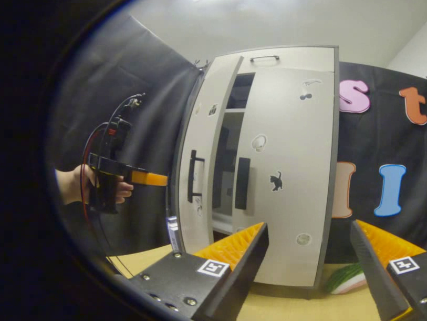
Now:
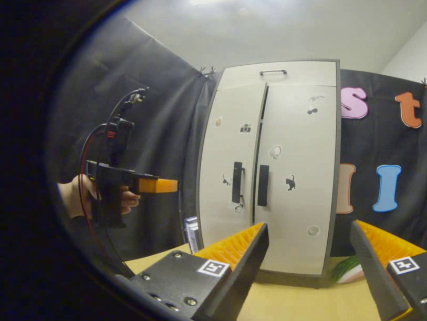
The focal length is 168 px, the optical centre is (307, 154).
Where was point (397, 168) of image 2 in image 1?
[401, 168]
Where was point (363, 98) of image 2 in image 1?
[365, 91]
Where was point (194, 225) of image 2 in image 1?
[174, 225]
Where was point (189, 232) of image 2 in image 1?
[170, 232]
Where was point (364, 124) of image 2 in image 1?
[366, 120]
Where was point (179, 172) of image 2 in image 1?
[166, 168]
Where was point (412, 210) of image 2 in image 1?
[416, 215]
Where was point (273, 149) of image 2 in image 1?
[257, 139]
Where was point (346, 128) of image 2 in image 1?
[346, 122]
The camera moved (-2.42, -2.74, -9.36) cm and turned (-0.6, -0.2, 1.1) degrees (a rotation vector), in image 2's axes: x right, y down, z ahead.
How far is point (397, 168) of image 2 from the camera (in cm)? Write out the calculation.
Match in image 1: (401, 168)
Lens distortion: too large to triangulate
Depth by eye ≈ 89.2 cm
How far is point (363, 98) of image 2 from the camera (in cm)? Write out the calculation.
Match in image 1: (365, 91)
Lens distortion: too large to triangulate
Depth by eye ≈ 95.2 cm
